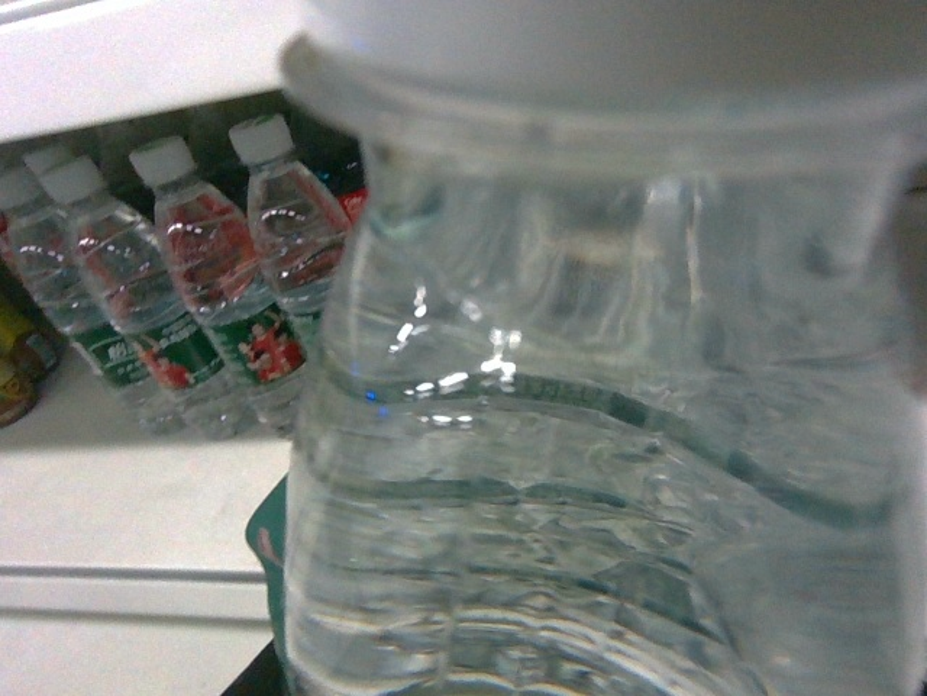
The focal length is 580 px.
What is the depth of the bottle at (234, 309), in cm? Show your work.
Actual size ≈ 21.5 cm
Endpoints: (161, 139), (287, 432)
Apparent size = √((287 − 161)² + (432 − 139)²) = 319 px
Depth = focal length × actual size / apparent size = 580 × 21.5 / 319 = 39.1 cm
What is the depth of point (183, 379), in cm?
42.6
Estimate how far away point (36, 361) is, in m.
0.603
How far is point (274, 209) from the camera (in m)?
0.341
